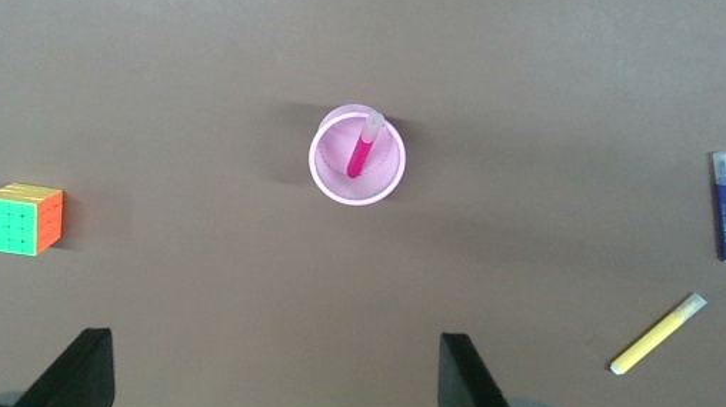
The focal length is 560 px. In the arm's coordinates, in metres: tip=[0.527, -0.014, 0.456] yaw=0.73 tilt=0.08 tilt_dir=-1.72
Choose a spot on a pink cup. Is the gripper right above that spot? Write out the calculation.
Pink cup: pixel (379, 173)
Where the gripper would land: (327, 158)
Error right in the image ≈ 0.055 m
Error up in the image ≈ -0.012 m
Image right, in the arm's axes = (cos(yaw), sin(yaw)) = (cos(0.73), sin(0.73)) = (0.745, 0.667)
Image up, in the arm's axes = (-sin(yaw), cos(yaw)) = (-0.667, 0.745)
Move = error right × image right + error up × image up = 0.055 × (0.745, 0.667) + (-0.012) × (-0.667, 0.745) = (0.049, 0.028) m
Target = tip + move = (0.527, -0.014) + (0.049, 0.028) = (0.576, 0.014) m
Distance to move = √(0.049² + 0.028²) = 0.056 m
Lined up (within 0.02 m)? 0.056 ≥ 0.02, so no
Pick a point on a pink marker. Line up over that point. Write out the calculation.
Pink marker: pixel (375, 122)
Where the gripper would land: (327, 158)
Error right in the image ≈ 0.048 m
Error up in the image ≈ 0.046 m
Image right, in the arm's axes = (cos(yaw), sin(yaw)) = (cos(0.73), sin(0.73)) = (0.745, 0.667)
Image up, in the arm's axes = (-sin(yaw), cos(yaw)) = (-0.667, 0.745)
Move = error right × image right + error up × image up = 0.048 × (0.745, 0.667) + 0.046 × (-0.667, 0.745) = (0.005, 0.066) m
Target = tip + move = (0.527, -0.014) + (0.005, 0.066) = (0.532, 0.052) m
Distance to move = √(0.005² + 0.066²) = 0.066 m
Lined up to begin with (within 0.02 m)? 0.066 ≥ 0.02, so no
